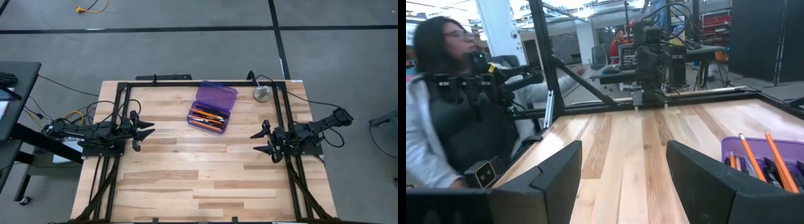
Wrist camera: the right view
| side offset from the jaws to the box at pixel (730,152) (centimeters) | right 23.0 |
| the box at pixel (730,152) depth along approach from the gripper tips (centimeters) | 24.4 |
